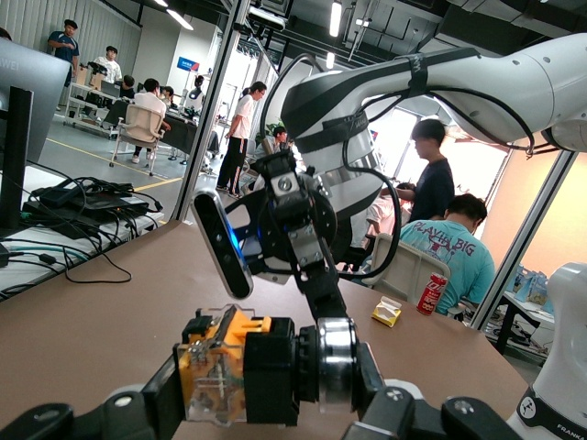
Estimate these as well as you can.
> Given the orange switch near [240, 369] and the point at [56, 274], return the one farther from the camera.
The point at [56, 274].
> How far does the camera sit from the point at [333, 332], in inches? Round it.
5 inches.
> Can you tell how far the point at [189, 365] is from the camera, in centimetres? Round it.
13 centimetres.
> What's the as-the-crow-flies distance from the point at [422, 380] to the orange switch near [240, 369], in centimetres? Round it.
85 centimetres.
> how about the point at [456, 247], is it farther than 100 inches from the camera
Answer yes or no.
No.
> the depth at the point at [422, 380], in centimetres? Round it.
85 centimetres.
